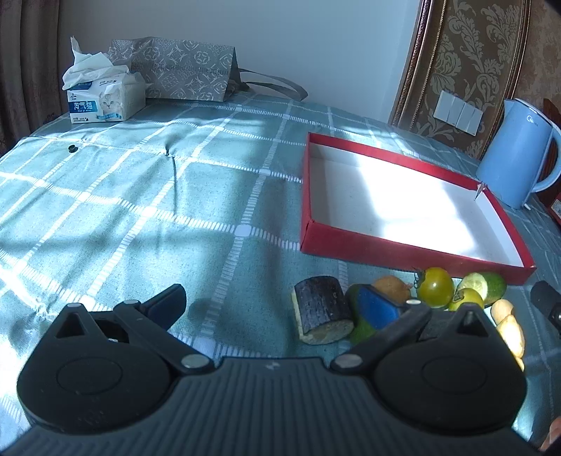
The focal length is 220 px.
please estimate depth for the tabletop near [123, 210]
Report lengths in cm. Answer in a sentence.

The tabletop near [123, 210] sits about 18.0 cm away.

What depth would a depth sensor at the camera report for point [266, 155]? Report lengths in cm. Tell me briefly.

28.2 cm.

I want to know how far point [266, 205] is from the camera. Report lengths in cm. Tell me briefly.

21.6 cm.

Point [236, 130] or point [202, 150]: which one is farther away from the camera? Answer in a sentence.

It's point [236, 130].

